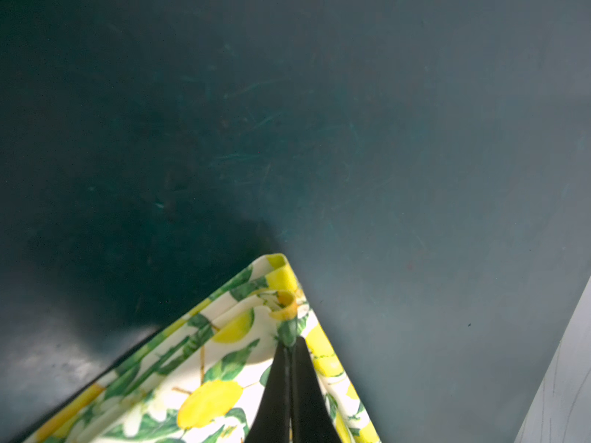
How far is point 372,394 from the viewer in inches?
6.77

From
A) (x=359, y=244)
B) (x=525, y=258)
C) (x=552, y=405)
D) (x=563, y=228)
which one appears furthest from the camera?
(x=552, y=405)

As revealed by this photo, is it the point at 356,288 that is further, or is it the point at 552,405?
the point at 552,405

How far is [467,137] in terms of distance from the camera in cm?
14.5

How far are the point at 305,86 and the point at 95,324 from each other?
0.101 m

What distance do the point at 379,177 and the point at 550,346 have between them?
0.522 m

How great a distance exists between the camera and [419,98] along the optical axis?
118 millimetres

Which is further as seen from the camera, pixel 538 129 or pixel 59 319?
pixel 538 129

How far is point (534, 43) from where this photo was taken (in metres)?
0.153

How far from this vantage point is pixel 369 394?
170 millimetres

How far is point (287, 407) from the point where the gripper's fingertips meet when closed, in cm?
3.0

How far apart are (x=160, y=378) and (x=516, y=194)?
0.255 m

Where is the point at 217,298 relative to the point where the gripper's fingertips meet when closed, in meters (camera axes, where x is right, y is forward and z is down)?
(-0.026, -0.003, -0.022)

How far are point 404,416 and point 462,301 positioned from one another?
99 mm

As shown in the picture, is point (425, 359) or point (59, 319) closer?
point (59, 319)

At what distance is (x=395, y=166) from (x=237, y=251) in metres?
0.084

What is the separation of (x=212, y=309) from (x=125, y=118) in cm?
6.4

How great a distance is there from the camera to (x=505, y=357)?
304mm

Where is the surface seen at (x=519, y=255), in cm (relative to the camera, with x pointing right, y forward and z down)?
(20.6, 23.5, 2.9)

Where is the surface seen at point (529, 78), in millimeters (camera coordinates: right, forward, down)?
(150, 161, -86)

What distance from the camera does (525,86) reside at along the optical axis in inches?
6.34

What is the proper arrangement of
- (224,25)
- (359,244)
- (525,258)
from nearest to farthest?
1. (224,25)
2. (359,244)
3. (525,258)

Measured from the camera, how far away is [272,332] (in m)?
0.101

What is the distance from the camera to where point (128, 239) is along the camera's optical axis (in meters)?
0.074

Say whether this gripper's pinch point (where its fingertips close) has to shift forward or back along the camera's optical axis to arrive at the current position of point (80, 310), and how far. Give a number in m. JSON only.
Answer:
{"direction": "back", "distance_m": 0.022}

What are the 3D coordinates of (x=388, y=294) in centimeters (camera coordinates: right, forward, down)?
(5.4, 14.9, 4.0)

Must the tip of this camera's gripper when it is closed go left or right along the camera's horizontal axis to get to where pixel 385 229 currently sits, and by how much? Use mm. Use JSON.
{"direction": "right", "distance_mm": 50}
